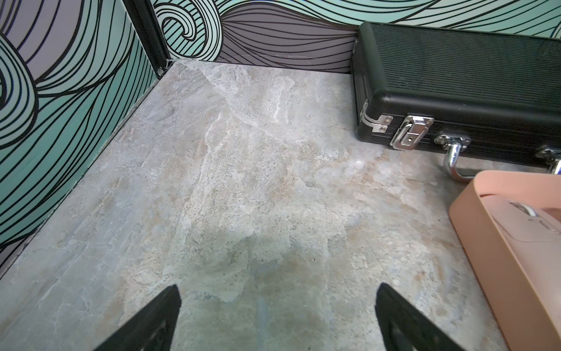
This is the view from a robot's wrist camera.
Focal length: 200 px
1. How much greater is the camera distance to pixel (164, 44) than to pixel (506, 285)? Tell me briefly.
Just about 0.242 metres.
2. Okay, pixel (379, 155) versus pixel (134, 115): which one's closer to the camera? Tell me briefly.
Looks like pixel (379, 155).
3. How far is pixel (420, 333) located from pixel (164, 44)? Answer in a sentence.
The distance is about 0.514 metres.
